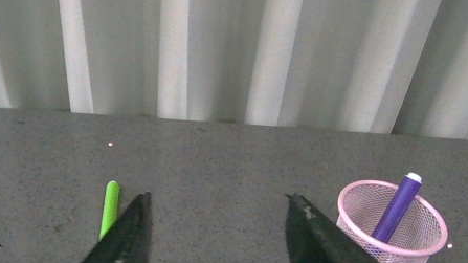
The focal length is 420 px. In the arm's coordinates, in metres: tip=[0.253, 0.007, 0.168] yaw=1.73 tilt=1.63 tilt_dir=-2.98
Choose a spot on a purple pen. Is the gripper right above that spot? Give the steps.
Purple pen: at (410, 184)
Going straight down, the gripper lands: below the picture
Gap right in the picture ≈ 0.209 m
Gap up in the picture ≈ 0.230 m
Picture right, in the arm's axes = (cos(yaw), sin(yaw)) = (cos(1.73), sin(1.73)) = (-0.159, 0.987)
Picture up, in the arm's axes = (-sin(yaw), cos(yaw)) = (-0.987, -0.159)
Move = gap right × picture right + gap up × picture up = 0.209 × (-0.159, 0.987) + 0.230 × (-0.987, -0.159) = (-0.260, 0.170) m
New position = tip + move = (0.253, 0.007) + (-0.260, 0.170) = (-0.007, 0.177) m
Length of the move = √((-0.260)² + 0.170²) = 0.311 m
Lined up (within 0.02 m)? 0.311 ≥ 0.02, so no
